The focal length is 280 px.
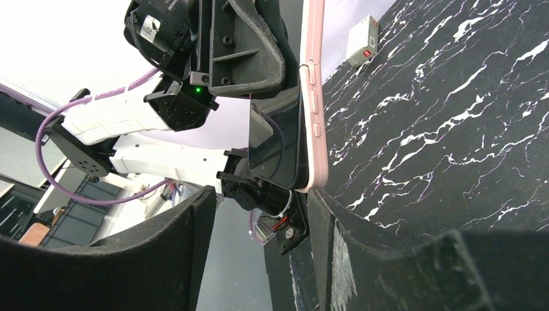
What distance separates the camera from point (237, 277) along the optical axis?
0.560 m

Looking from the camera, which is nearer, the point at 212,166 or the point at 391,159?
the point at 391,159

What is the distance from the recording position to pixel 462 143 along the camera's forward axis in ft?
1.057

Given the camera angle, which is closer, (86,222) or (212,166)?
(212,166)

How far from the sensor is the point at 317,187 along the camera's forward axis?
0.467ft

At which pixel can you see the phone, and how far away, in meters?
[278, 138], 0.165 meters

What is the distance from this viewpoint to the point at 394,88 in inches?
18.43

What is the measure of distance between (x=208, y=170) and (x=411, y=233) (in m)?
0.313

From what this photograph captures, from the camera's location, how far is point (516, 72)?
1.026ft

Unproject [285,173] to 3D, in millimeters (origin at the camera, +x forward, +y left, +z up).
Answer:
(159, -6, -8)

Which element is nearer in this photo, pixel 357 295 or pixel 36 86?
pixel 357 295

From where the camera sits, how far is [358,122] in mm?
502

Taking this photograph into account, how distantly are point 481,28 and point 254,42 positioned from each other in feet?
1.242

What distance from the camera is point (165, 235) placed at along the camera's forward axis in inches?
3.19

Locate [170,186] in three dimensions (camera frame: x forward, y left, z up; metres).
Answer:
(1.293, 0.482, -0.131)

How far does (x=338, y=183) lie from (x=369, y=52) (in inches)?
11.42

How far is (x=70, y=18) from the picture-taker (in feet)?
1.928

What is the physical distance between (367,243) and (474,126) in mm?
330
